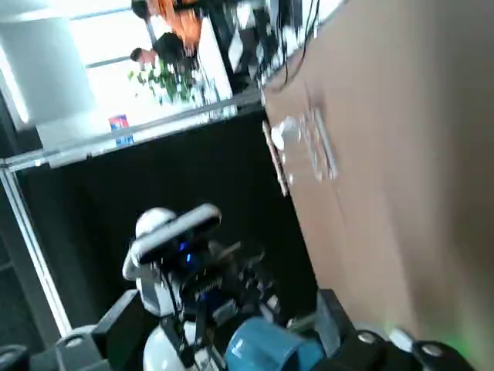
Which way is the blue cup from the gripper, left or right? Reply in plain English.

The answer is right.

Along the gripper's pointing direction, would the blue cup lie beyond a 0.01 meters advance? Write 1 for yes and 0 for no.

1

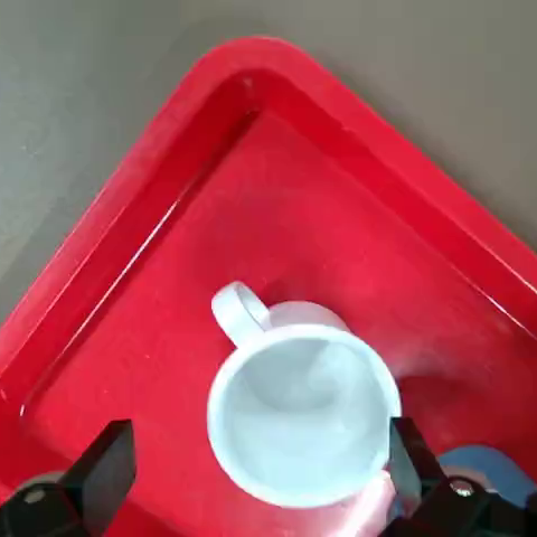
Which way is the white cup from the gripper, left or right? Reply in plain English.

The answer is right.

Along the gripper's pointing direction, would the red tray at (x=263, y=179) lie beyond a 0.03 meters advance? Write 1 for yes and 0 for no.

1

